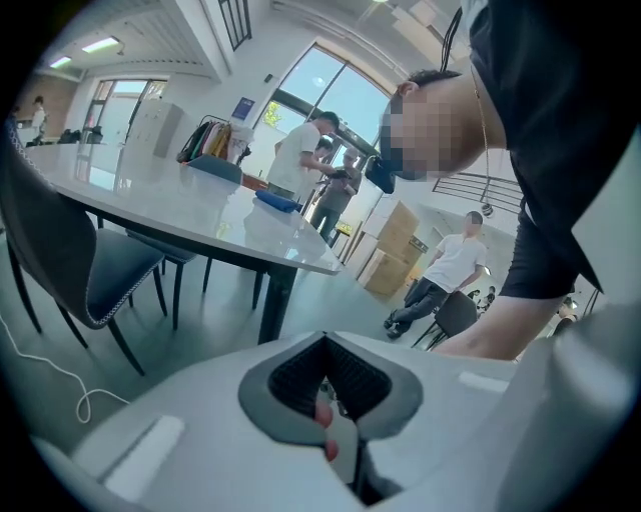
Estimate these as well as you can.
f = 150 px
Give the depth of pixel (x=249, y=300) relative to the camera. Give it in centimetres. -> Roughly 99.9 centimetres
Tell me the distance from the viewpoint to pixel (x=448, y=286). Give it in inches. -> Roughly 44.0 inches
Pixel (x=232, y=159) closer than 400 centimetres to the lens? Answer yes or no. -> Yes
